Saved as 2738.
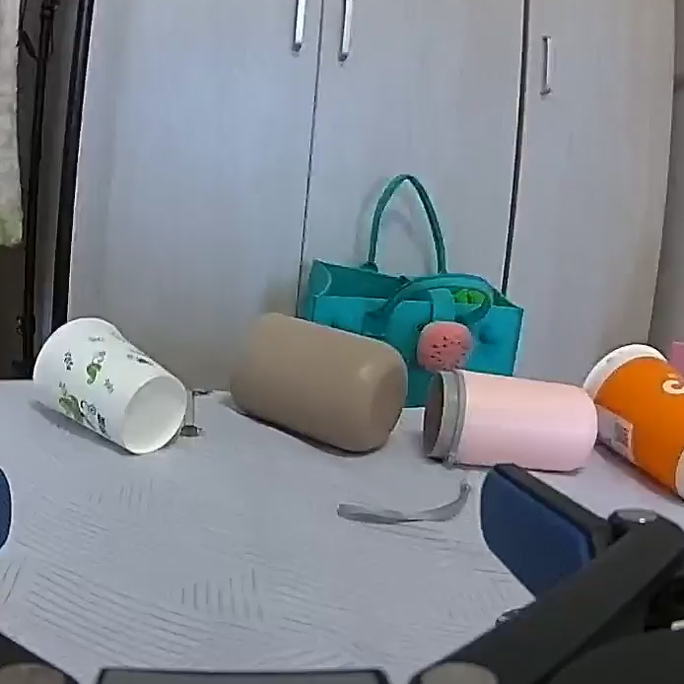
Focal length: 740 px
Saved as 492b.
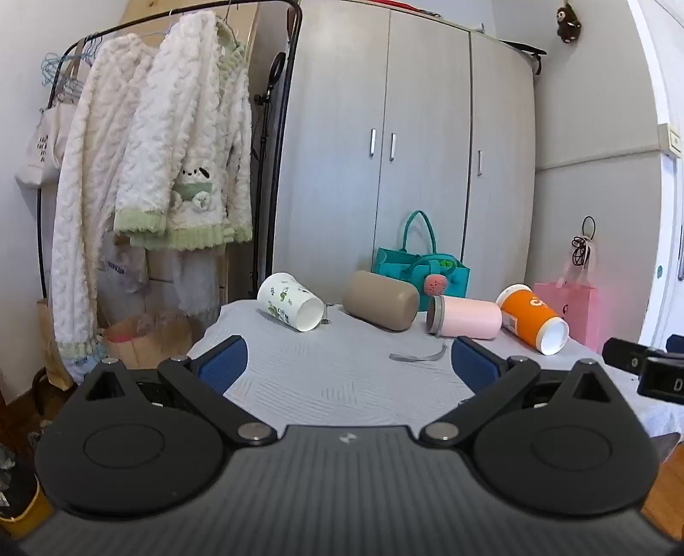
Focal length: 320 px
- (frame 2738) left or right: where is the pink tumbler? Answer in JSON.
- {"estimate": "right"}
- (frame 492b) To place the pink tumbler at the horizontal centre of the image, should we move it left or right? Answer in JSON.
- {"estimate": "left"}
